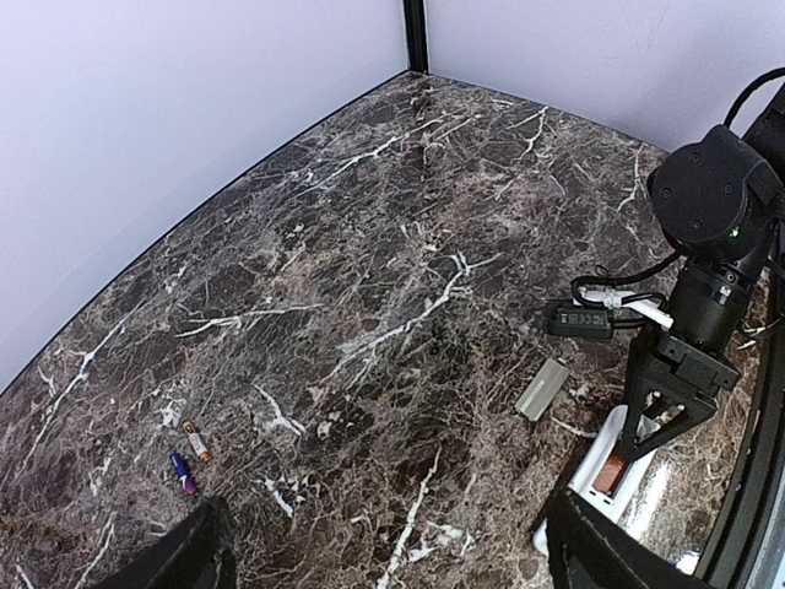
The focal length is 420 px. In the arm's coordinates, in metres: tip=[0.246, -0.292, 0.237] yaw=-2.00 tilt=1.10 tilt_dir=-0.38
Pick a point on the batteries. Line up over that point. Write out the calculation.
Batteries: pixel (184, 466)
Spot straight below the gripper: (420, 562)
Error right in the image: about -0.203 m
Error up in the image: about 0.072 m
Image right, in the arm's axes = (cos(yaw), sin(yaw)) = (cos(-2.00), sin(-2.00)) = (-0.416, -0.909)
Image up, in the arm's axes = (-sin(yaw), cos(yaw)) = (0.909, -0.416)
Move = error right * image right + error up * image up = -0.203 * (-0.416, -0.909) + 0.072 * (0.909, -0.416) = (0.150, 0.155) m
Target = tip + move = (0.246, -0.292) + (0.150, 0.155) = (0.396, -0.137) m
Length of the move = sqrt(0.150^2 + 0.155^2) = 0.216 m
Lined up before the move (within 0.02 m)? 0.216 >= 0.02, so no
